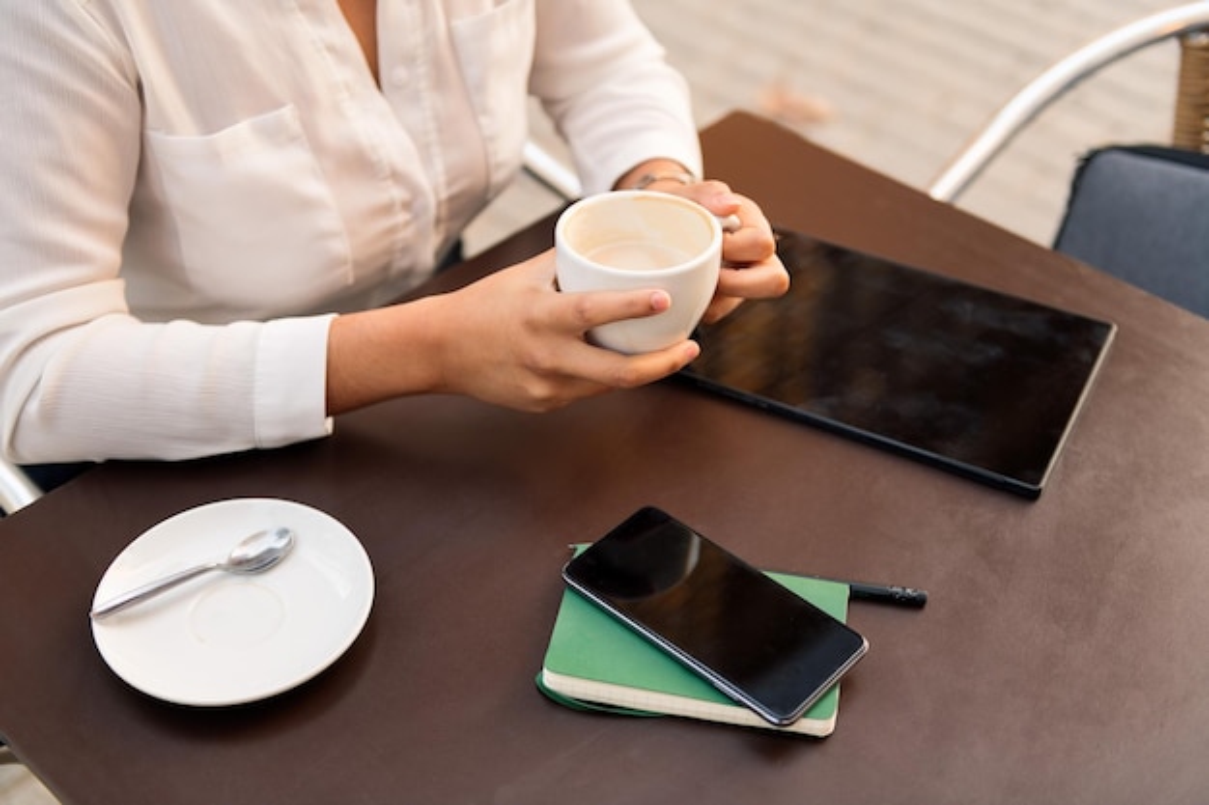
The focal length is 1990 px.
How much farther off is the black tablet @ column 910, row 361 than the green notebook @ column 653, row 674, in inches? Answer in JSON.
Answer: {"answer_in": 7.8}
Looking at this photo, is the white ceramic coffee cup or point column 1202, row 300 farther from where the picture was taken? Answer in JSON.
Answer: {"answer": "point column 1202, row 300"}
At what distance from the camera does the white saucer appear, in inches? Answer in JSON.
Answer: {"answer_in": 40.4}
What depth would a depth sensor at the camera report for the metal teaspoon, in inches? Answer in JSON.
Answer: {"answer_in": 41.0}
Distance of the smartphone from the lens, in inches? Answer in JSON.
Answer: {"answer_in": 39.8}
